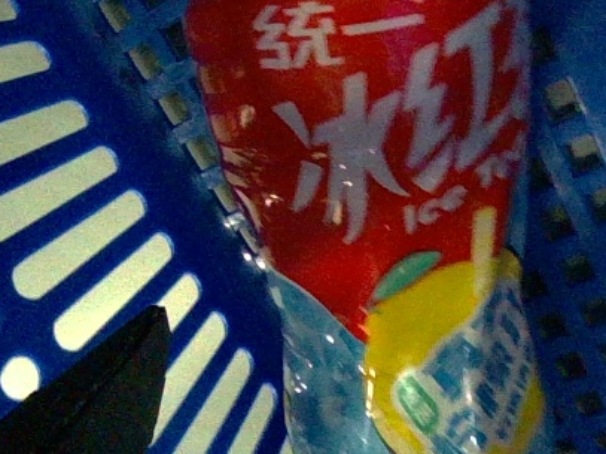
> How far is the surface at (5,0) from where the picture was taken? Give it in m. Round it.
0.15 metres
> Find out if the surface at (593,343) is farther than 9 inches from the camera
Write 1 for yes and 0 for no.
0
